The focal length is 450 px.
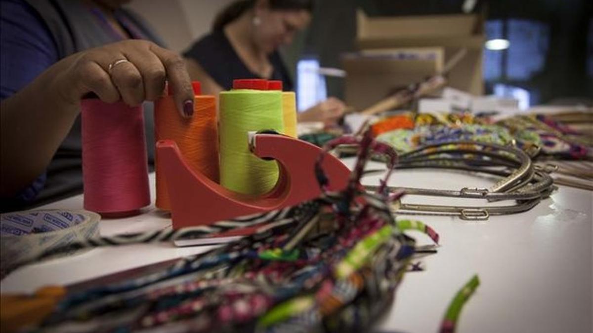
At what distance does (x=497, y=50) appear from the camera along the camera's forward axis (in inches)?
114

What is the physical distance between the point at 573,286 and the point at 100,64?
46 centimetres

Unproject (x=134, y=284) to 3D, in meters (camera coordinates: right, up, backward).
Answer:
(-0.09, -0.07, -0.26)

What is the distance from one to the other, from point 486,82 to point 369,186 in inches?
104

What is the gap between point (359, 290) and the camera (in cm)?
24

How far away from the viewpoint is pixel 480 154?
710 mm

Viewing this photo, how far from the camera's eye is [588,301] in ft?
0.99

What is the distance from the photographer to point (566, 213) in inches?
19.4

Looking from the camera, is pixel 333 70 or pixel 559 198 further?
pixel 333 70

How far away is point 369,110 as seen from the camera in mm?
1543

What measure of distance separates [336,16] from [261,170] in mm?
2973

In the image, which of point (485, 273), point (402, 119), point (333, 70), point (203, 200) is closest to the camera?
point (485, 273)

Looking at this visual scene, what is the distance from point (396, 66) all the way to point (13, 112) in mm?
1621

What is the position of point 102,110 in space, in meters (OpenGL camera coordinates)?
(-0.20, 0.06, -0.46)

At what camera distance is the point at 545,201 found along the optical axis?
1.77ft

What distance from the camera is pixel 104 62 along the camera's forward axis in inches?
17.8

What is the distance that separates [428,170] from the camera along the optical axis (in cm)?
75

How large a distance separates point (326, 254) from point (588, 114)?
1329mm

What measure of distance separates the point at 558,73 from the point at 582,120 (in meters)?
1.89

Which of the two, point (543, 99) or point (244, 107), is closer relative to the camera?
point (244, 107)

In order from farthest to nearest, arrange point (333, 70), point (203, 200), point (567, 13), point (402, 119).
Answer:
point (567, 13) → point (333, 70) → point (402, 119) → point (203, 200)

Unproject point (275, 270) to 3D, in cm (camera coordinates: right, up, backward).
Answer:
(-1, -7, -30)
